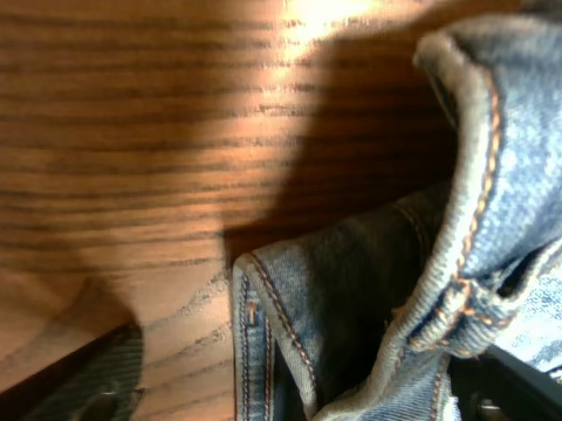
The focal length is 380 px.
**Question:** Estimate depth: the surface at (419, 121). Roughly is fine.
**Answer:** Its depth is about 3 in.

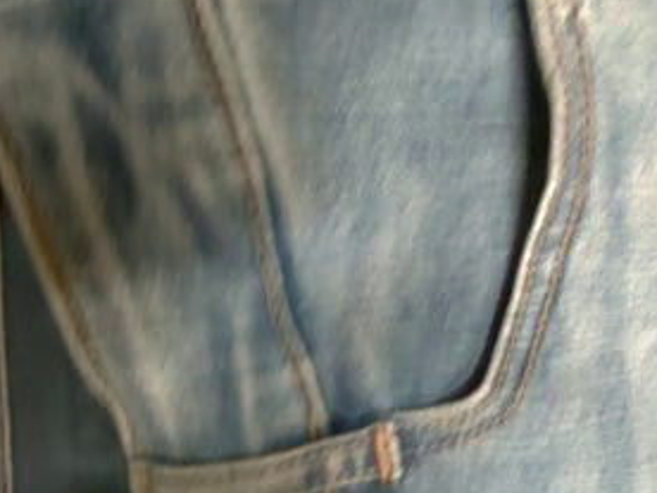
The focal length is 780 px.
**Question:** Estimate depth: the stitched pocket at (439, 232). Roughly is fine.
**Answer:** Its depth is about 6 in.

